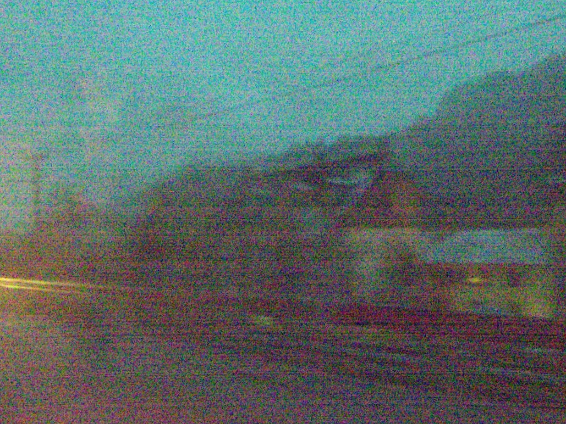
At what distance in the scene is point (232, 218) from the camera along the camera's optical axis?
41.6 metres

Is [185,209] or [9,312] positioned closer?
[9,312]

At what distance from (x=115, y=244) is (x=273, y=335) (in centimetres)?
2170

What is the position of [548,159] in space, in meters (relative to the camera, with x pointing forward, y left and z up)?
(23.34, -11.80, 2.30)

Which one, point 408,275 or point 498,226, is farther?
point 408,275

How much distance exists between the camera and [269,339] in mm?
21283

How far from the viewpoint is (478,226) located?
18391mm

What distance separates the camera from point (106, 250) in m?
40.3

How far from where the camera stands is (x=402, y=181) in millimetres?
35717

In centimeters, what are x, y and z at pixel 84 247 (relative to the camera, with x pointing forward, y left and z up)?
(4421, 1499, -270)

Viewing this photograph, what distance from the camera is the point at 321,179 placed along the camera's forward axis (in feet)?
110

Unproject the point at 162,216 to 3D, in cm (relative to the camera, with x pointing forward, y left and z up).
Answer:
(3467, 720, -29)

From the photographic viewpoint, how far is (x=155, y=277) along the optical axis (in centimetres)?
3507

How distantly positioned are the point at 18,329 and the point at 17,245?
52293 mm

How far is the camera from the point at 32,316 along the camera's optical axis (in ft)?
48.5

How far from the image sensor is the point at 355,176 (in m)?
35.6

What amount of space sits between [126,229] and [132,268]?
3.46m

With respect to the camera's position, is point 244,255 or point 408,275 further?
point 244,255

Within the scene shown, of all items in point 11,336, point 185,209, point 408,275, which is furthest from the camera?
point 185,209

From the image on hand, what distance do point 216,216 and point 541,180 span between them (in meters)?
21.7

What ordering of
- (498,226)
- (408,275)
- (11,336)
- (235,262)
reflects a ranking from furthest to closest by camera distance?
(235,262)
(408,275)
(498,226)
(11,336)

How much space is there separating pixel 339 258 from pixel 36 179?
15016 mm

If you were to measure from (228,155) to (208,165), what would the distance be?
141 cm
